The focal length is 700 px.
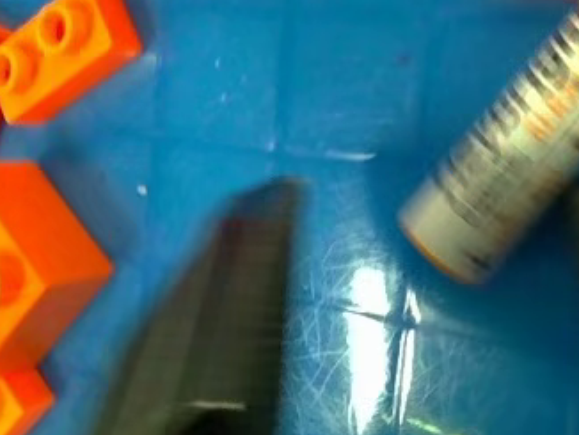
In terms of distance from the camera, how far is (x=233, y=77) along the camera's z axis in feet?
0.424

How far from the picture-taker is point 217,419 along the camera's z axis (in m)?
0.066

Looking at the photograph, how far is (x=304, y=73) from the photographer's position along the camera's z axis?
123 millimetres

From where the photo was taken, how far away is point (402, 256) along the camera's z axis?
0.119m

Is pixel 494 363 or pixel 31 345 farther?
pixel 31 345

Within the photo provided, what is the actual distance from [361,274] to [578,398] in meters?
0.039

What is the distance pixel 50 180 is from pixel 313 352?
0.068 meters

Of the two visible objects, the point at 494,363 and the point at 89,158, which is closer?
the point at 494,363

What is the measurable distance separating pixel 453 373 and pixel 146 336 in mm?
61

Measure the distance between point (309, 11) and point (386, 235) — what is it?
4.1cm

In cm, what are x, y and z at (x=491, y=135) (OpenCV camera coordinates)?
(3.0, -1.2, 10.3)

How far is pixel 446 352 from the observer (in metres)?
0.117

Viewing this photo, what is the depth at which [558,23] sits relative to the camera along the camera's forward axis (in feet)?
0.335

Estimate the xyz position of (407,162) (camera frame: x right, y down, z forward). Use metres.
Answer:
(0.020, -0.009, 0.117)

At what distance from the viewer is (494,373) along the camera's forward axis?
11.3cm

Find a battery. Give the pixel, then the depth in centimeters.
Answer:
(549,144), 9.8 centimeters

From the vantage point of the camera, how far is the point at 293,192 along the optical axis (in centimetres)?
10.0
